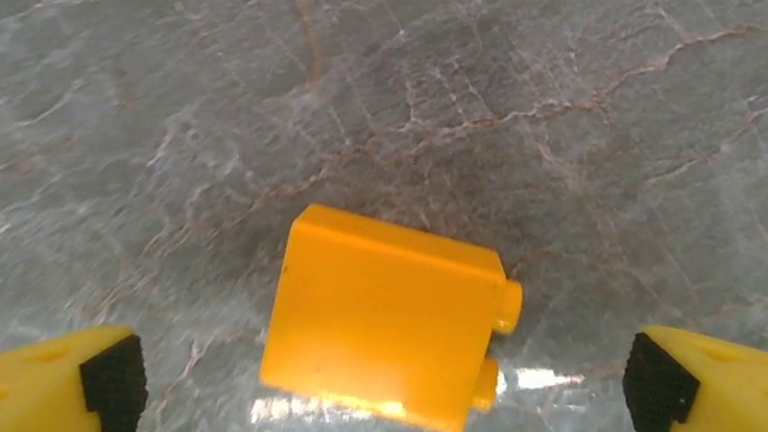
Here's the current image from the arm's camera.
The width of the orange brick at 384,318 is 0.038 m.
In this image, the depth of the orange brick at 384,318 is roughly 0.096 m.
